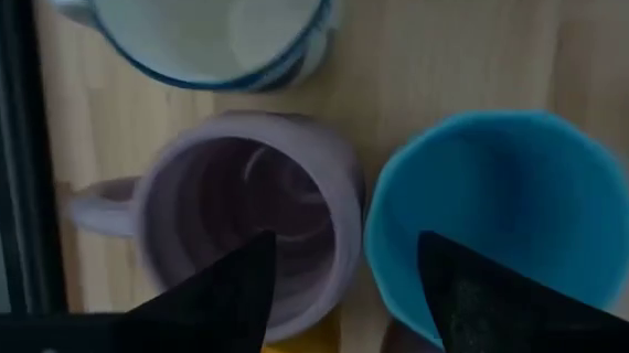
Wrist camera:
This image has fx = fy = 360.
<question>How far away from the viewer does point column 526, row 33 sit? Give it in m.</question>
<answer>0.193</answer>
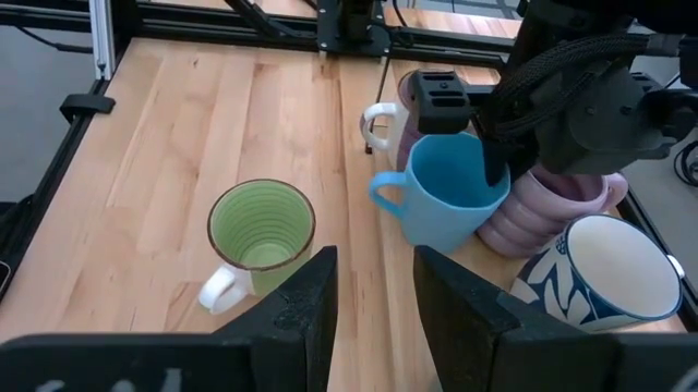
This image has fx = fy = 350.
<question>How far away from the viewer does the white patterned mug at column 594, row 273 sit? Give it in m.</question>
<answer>0.258</answer>
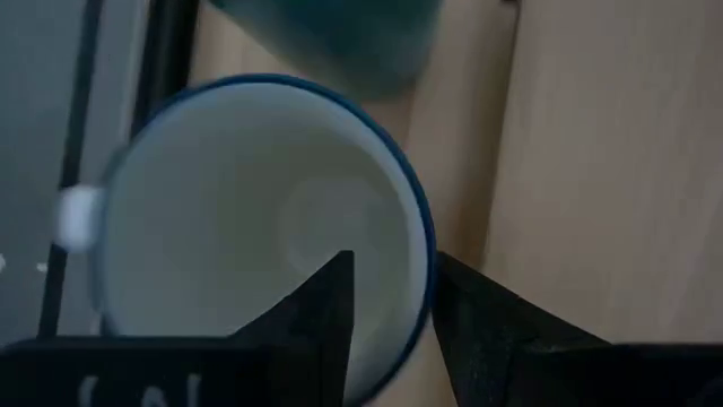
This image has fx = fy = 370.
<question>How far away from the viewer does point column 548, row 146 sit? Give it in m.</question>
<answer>0.125</answer>
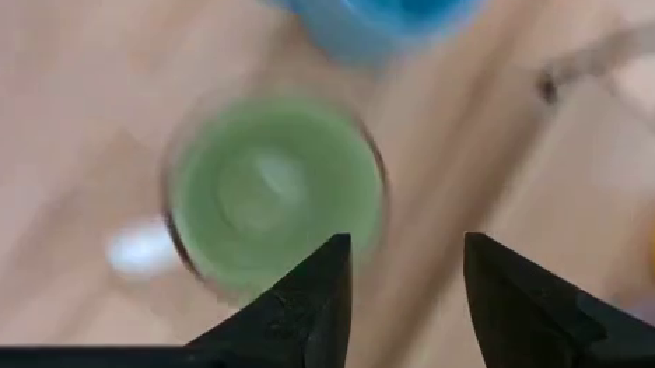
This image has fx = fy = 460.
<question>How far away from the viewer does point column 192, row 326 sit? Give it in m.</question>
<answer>0.279</answer>
